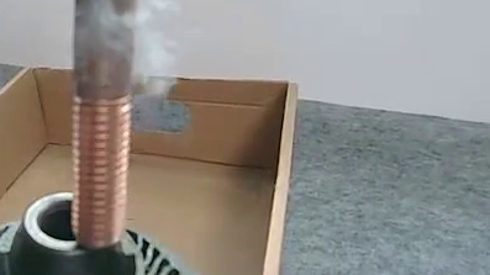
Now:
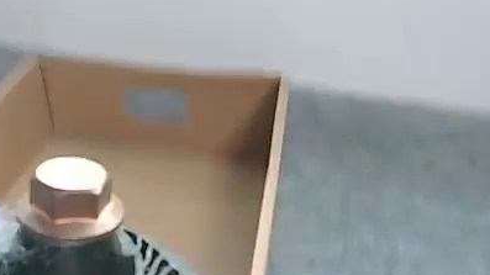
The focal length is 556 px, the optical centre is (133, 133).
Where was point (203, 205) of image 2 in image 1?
[206, 216]
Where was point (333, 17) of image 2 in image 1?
[338, 29]
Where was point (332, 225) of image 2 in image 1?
[346, 235]
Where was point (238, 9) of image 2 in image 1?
[240, 22]
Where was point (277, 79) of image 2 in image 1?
[283, 82]
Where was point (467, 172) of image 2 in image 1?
[486, 182]
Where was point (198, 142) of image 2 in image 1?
[200, 153]
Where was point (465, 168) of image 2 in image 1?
[484, 179]
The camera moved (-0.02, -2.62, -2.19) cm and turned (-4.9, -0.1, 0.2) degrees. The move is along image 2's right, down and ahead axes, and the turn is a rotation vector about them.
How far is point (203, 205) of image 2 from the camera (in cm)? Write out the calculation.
Match in image 1: (206, 216)
Lens distortion: small
With the camera's turn undone = (206, 216) rotated by (4.9, 0.1, -0.2) degrees = (207, 168)
Parallax in y = 168 - 205 = -37 px
Pixels from centre = 168 - 133 = 35 px
Depth = (focal length * move down - pixels from centre * move ahead) / parallax = (556 * (-2.62) - 35 * (-2.19)) / (-37) = (-1456.72 - (-76.65)) / (-37) = -1380.07 / (-37) = 37.3 cm
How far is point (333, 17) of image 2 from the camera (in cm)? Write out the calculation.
Match in image 1: (338, 29)
Lens distortion: small
With the camera's turn undone = (338, 29) rotated by (4.9, 0.1, -0.2) degrees = (343, -22)
Parallax in y = -22 - 17 = -39 px
Pixels from centre = -22 - 133 = -155 px
Depth = (focal length * move down - pixels from centre * move ahead) / parallax = (556 * (-2.62) - (-155) * (-2.19)) / (-39) = (-1456.72 - 339.45) / (-39) = -1796.17 / (-39) = 46.1 cm
